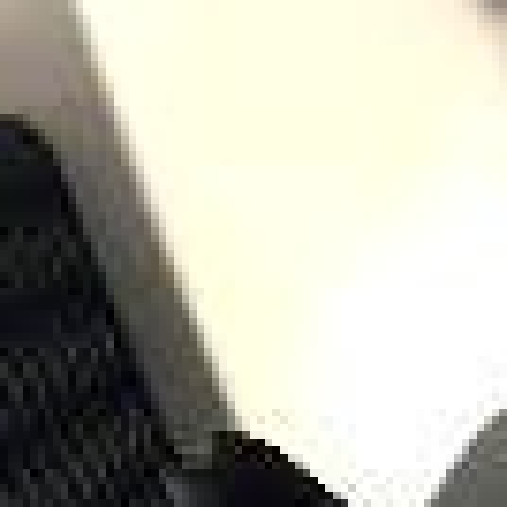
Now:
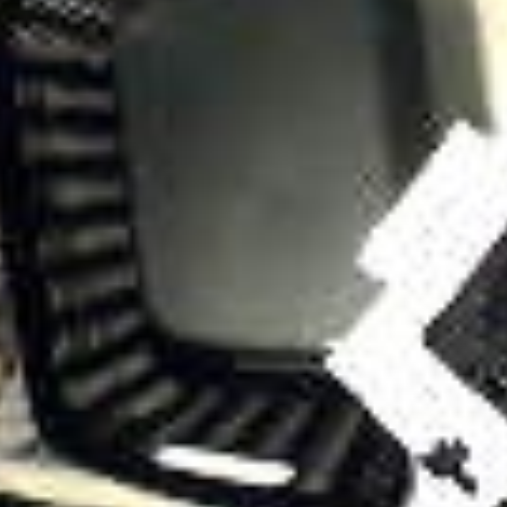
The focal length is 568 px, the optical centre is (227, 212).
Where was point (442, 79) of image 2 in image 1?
[141, 313]
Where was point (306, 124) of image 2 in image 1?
hidden
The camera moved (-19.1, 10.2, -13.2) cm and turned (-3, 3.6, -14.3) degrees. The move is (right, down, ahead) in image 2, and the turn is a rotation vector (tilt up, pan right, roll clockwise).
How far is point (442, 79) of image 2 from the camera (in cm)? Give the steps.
Same point in image 1: (141, 313)
Lens distortion: too large to triangulate
Estimated depth ≈ 34.5 cm
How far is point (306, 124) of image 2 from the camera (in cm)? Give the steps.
Same point in image 1: hidden, so can't triangulate
Estimated depth ≈ 39.7 cm
